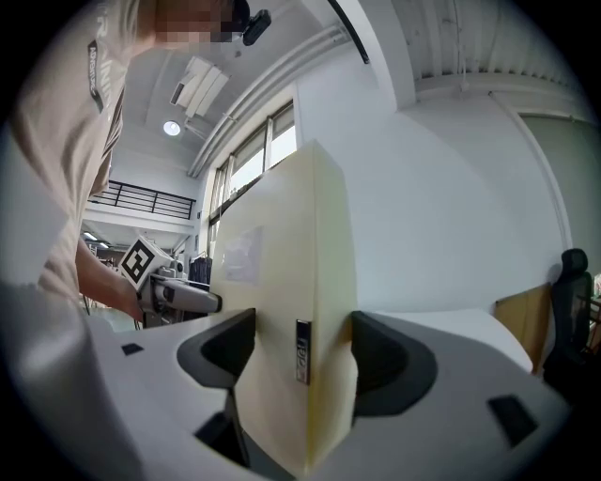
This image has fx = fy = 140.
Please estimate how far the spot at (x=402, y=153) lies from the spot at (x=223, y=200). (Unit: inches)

It comes to 139.8 in.

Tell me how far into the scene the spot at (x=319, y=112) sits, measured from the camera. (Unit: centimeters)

Roughly 144.6 cm from the viewpoint.

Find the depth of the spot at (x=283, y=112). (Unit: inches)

Roughly 98.7 in.

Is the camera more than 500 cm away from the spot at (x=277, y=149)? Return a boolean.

false

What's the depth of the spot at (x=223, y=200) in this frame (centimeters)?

It's about 316.6 cm away.

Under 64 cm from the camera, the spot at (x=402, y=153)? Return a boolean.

false

